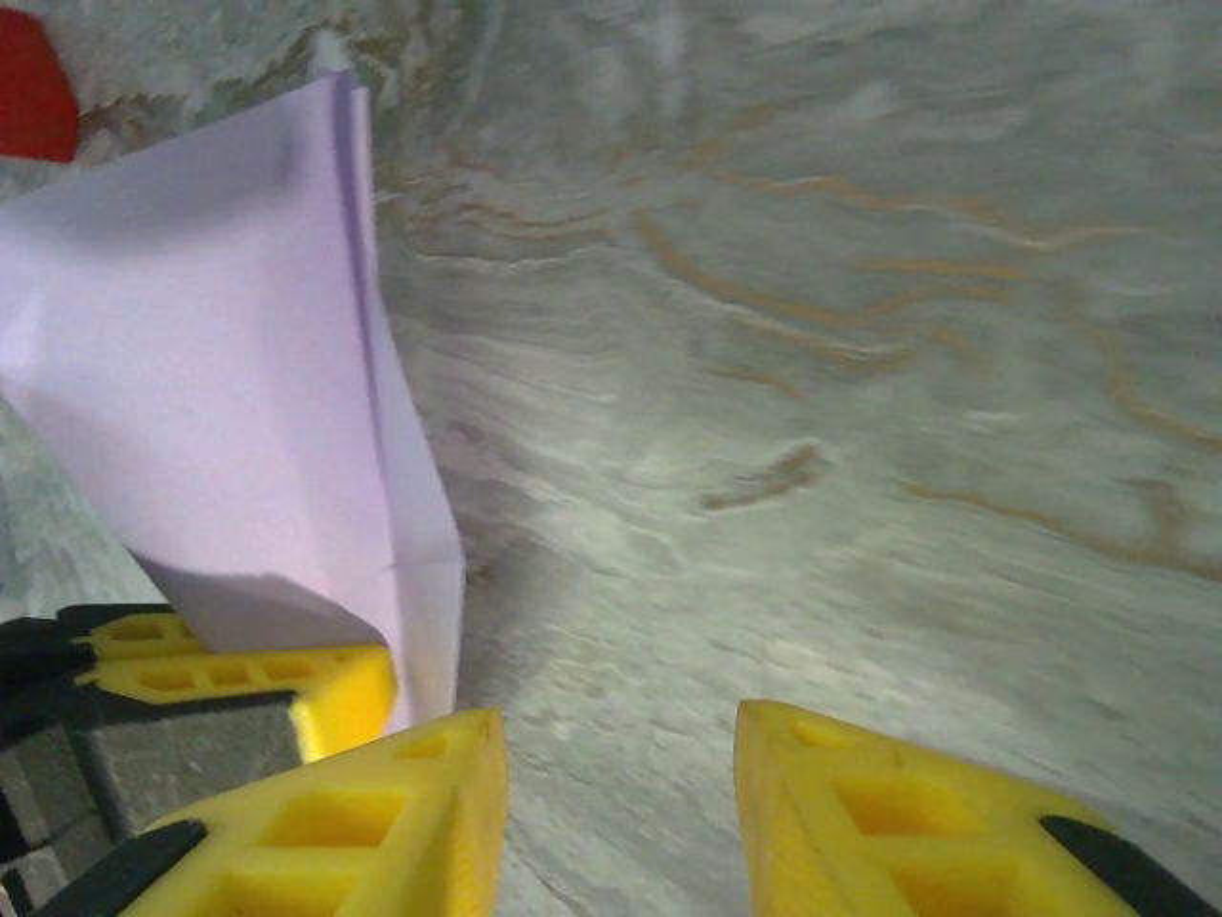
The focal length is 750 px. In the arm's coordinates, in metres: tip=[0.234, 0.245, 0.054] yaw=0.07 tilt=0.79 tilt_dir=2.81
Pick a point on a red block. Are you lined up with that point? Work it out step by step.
Red block: pixel (41, 115)
Spot straight below the gripper: (785, 645)
Gap right in the picture ≈ -0.326 m
Gap up in the picture ≈ 0.145 m
Picture right, in the arm's axes = (cos(yaw), sin(yaw)) = (cos(0.07), sin(0.07)) = (0.998, 0.070)
Picture up, in the arm's axes = (-sin(yaw), cos(yaw)) = (-0.070, 0.998)
Move = gap right * picture right + gap up * picture up = -0.326 * (0.998, 0.070) + 0.145 * (-0.070, 0.998) = (-0.335, 0.122) m
New position = tip + move = (0.234, 0.245) + (-0.335, 0.122) = (-0.101, 0.367) m
Distance to move = sqrt((-0.335)^2 + 0.122^2) = 0.357 m
Lined up (within 0.02 m)? 0.357 >= 0.02, so no
